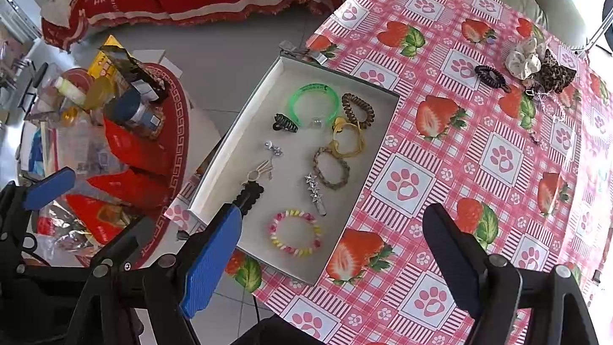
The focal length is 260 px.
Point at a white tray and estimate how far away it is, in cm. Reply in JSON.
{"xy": [243, 149], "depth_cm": 38.7}
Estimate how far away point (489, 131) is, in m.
0.371
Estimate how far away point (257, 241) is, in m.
0.331
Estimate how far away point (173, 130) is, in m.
0.644
